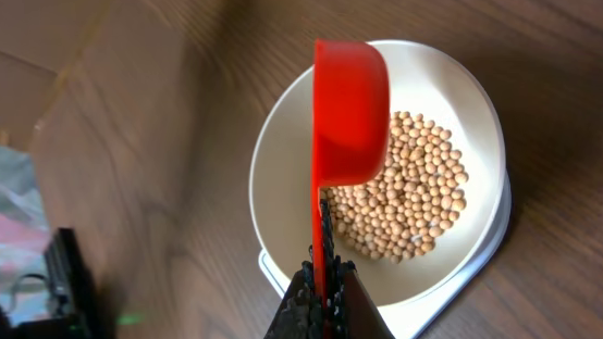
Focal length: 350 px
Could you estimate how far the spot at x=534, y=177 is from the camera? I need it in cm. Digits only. 24.4
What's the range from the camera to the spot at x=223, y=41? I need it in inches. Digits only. 19.3
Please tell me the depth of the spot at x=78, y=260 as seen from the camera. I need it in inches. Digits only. 22.9
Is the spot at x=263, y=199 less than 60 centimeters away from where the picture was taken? yes
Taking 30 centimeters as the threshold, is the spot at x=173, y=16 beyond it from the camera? yes
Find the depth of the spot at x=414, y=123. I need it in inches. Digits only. 10.2
